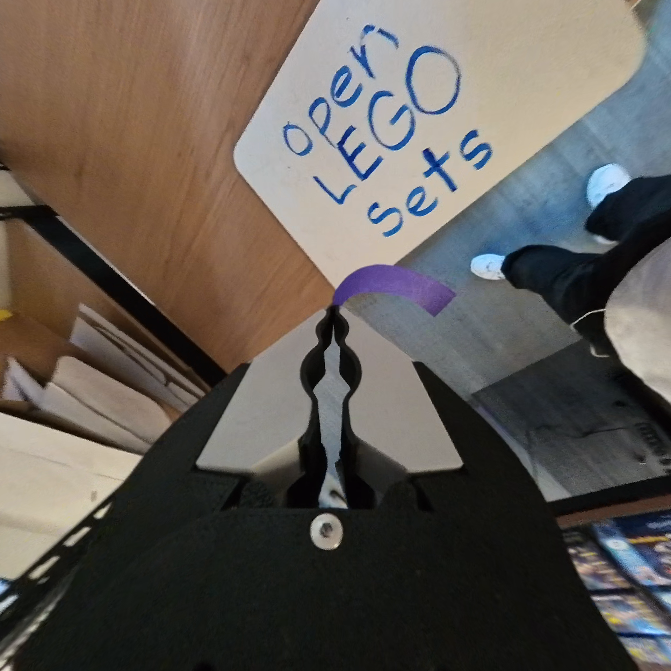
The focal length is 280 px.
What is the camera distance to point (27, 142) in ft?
1.50

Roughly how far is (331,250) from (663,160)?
1449mm

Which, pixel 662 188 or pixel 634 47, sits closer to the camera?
pixel 634 47

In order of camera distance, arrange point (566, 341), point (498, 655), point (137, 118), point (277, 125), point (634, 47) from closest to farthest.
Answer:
1. point (498, 655)
2. point (634, 47)
3. point (277, 125)
4. point (137, 118)
5. point (566, 341)

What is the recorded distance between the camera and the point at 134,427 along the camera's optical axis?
1.633 feet

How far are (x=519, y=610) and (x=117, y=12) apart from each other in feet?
1.87

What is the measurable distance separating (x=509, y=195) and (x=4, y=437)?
1.69m

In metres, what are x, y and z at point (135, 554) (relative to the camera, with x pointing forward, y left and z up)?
(0.051, 0.036, -0.039)

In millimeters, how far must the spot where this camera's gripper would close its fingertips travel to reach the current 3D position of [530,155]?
247

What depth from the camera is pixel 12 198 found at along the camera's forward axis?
55.4 centimetres

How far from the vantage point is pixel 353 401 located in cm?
8.1

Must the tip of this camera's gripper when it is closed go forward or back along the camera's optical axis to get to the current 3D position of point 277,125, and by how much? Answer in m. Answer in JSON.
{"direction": "forward", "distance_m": 0.162}

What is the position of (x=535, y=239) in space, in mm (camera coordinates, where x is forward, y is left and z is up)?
(1243, -884, 424)

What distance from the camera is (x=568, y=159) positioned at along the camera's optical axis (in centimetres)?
109.6

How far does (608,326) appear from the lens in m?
0.41

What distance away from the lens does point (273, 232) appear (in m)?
0.38

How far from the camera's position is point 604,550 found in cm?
91.2

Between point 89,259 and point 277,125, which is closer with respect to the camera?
point 277,125

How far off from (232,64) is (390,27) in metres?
0.17

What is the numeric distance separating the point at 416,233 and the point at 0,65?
64.9 centimetres

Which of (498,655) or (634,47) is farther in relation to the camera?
(634,47)

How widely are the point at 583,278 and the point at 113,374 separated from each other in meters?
0.92

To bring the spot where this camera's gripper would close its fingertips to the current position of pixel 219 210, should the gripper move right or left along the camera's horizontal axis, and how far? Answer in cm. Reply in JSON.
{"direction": "left", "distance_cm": 15.9}

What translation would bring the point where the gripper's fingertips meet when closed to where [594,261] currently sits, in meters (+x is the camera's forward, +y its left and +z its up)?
(0.378, -0.490, 0.124)

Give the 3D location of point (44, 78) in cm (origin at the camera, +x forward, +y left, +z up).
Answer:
(39.4, 40.6, 35.9)

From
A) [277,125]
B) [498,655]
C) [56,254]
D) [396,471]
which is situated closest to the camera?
[498,655]

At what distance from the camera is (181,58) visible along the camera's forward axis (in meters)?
0.32
